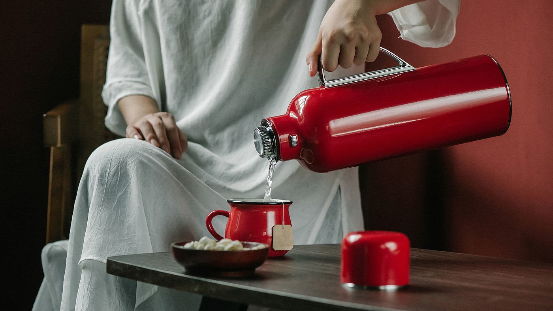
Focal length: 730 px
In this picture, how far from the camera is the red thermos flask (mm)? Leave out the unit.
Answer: 915
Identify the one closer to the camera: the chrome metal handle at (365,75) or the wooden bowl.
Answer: wooden bowl
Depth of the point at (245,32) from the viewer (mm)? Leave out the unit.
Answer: 1285
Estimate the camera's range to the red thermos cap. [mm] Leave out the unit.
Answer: 734
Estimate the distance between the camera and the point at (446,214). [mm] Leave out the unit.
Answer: 1334
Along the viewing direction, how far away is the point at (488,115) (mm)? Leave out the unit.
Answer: 951
